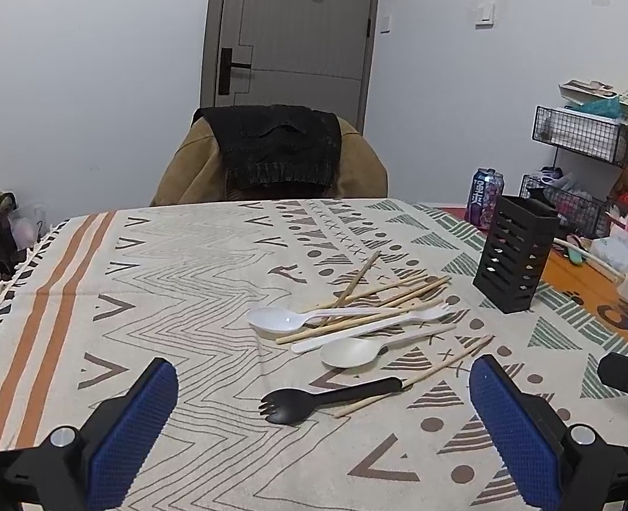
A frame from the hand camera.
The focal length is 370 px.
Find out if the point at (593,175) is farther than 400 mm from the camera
Yep
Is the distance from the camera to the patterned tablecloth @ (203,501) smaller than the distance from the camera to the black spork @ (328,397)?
Yep
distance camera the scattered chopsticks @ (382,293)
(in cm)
Around 40.5 cm
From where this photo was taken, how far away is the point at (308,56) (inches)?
Around 66.5 in
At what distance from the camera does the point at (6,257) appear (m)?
Around 1.298 m
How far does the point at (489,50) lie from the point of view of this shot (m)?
Around 1.055 m
